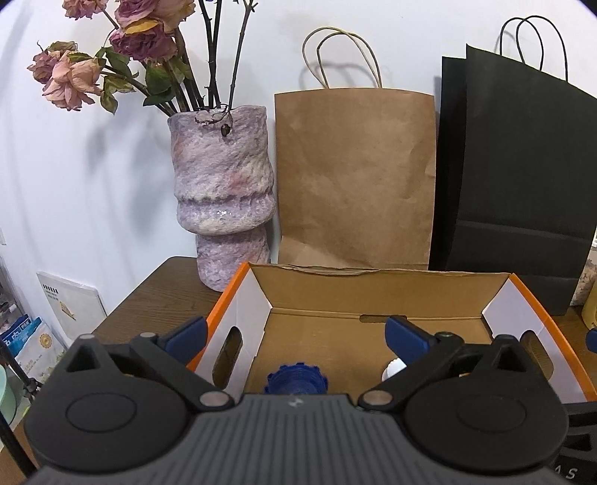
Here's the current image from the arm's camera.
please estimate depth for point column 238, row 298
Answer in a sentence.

It's about 268 millimeters away.

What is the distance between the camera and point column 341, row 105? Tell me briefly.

Around 298 millimeters.

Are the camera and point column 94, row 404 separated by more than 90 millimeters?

No.

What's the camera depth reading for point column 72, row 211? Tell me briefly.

529 millimeters or so.

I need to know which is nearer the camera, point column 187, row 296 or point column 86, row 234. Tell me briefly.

Should be point column 187, row 296.

